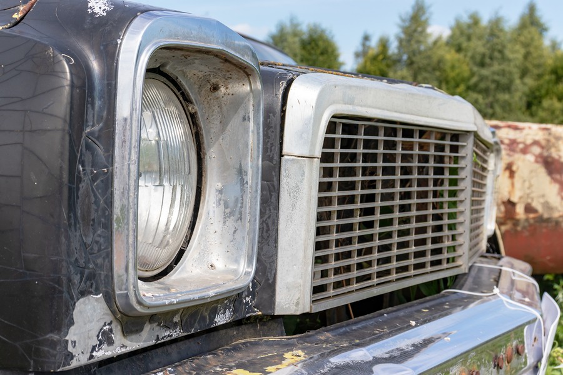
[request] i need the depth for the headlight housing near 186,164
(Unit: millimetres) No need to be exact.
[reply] 874 millimeters
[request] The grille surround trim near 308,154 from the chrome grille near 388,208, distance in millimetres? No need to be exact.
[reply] 252 millimeters
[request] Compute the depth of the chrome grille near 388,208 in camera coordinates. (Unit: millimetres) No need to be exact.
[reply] 1166 millimeters
